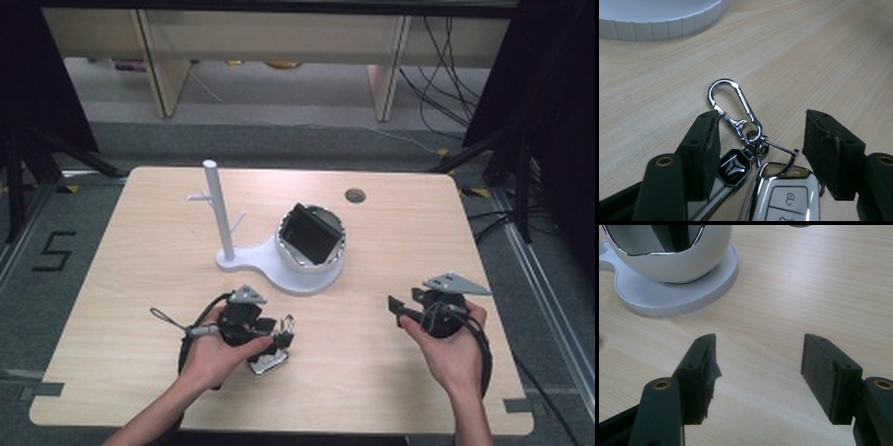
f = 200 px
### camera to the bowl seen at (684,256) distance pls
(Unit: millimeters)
186 mm from the camera.

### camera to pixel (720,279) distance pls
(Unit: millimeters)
237 mm from the camera.

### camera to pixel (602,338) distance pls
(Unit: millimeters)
215 mm from the camera.

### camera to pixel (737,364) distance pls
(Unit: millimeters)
183 mm from the camera.

